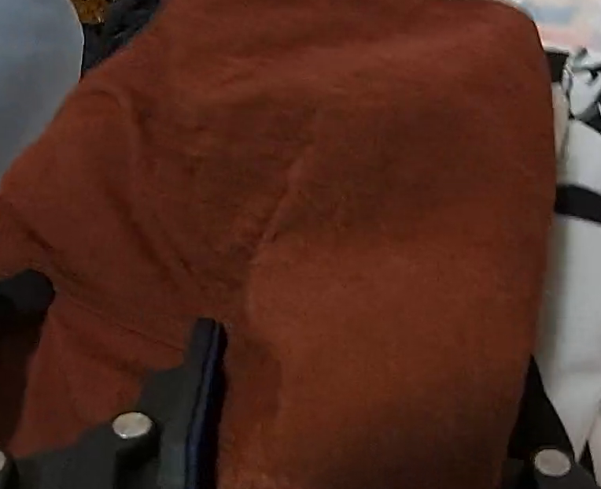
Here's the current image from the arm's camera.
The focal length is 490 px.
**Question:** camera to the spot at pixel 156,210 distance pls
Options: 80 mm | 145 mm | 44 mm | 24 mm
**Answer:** 145 mm

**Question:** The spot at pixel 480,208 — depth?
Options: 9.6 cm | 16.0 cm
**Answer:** 9.6 cm

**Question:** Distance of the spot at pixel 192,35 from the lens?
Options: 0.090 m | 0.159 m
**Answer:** 0.159 m

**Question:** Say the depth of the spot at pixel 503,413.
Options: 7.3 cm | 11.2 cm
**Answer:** 7.3 cm

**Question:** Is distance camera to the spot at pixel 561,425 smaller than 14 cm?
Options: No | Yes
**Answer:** Yes

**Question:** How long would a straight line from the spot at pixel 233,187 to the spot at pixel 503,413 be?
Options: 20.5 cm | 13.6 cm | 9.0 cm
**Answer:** 9.0 cm

